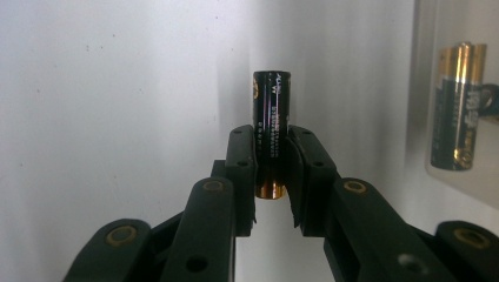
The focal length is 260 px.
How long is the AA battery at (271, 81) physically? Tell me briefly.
Roughly 4.5 cm.

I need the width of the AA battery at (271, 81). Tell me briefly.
Something like 1.1 cm.

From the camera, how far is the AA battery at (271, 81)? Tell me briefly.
Maybe 8.1 cm.

